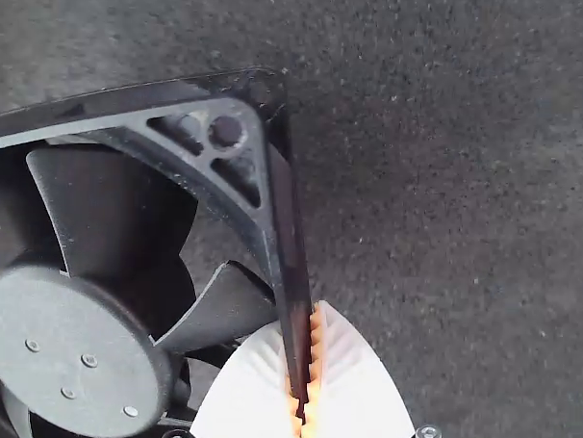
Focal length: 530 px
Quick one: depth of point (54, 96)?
Somewhere near 16.4 cm.

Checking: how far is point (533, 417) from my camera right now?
Roughly 18.6 cm from the viewpoint.

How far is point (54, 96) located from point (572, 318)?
Roughly 20.5 cm in a straight line.

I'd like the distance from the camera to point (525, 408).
About 18.5 cm.

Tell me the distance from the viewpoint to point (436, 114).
About 15.1 cm from the camera.

